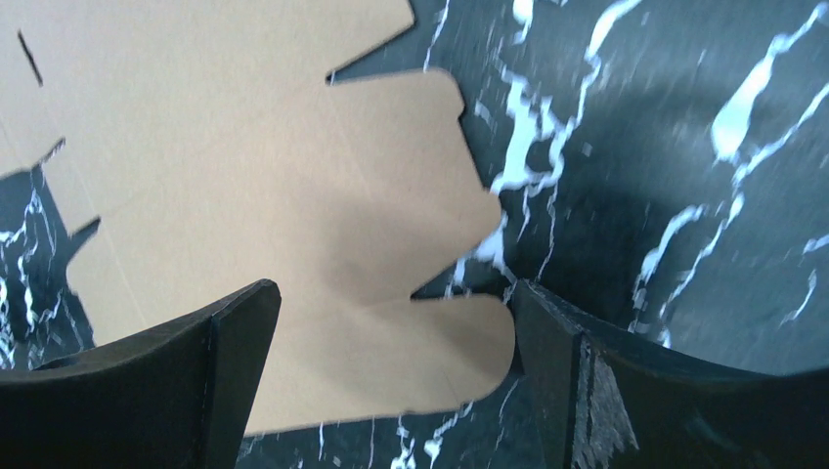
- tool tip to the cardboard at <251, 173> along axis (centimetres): 6.3
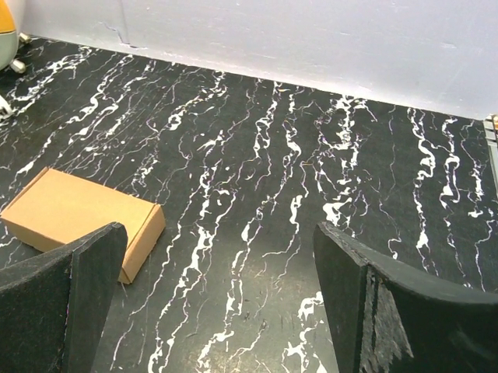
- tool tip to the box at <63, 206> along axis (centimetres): 17.9
